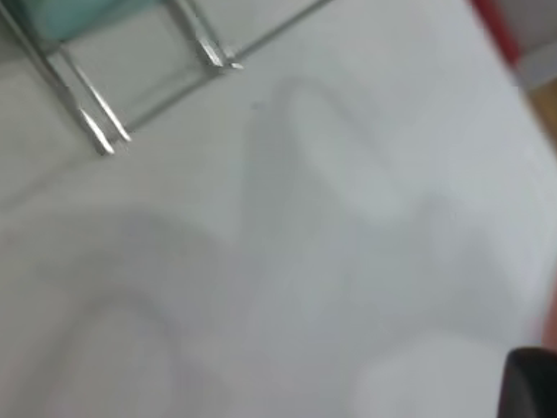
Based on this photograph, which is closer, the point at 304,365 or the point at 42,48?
the point at 42,48

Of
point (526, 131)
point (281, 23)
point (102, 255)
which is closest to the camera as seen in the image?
point (102, 255)

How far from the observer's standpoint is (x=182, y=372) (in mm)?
294

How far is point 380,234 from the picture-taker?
0.425m

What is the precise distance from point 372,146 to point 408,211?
0.127ft

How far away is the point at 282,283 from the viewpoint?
1.157 ft

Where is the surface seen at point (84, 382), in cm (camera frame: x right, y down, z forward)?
(-5.8, 5.2, 26.2)

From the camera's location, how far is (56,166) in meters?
0.282

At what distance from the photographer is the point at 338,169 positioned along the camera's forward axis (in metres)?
0.417

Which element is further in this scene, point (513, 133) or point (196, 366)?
point (513, 133)

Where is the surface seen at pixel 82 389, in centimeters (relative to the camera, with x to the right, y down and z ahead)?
(-5.8, 5.4, 26.0)

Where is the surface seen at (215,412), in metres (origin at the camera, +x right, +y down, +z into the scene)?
(-0.022, 0.069, 0.299)

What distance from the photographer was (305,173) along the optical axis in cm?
39.3

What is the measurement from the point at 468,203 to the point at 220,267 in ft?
0.761

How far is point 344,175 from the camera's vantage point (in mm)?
419

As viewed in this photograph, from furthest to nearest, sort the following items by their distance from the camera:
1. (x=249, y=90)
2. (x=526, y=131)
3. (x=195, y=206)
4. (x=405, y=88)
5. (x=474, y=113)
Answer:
(x=526, y=131)
(x=474, y=113)
(x=405, y=88)
(x=249, y=90)
(x=195, y=206)

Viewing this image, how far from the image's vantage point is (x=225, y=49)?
1.236 ft

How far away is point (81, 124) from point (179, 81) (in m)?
0.060

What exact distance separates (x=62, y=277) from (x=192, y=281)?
57 mm

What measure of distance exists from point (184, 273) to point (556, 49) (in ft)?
4.431

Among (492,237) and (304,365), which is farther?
(492,237)

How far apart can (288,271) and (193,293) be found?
59mm

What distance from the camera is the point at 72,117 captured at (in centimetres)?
29.5
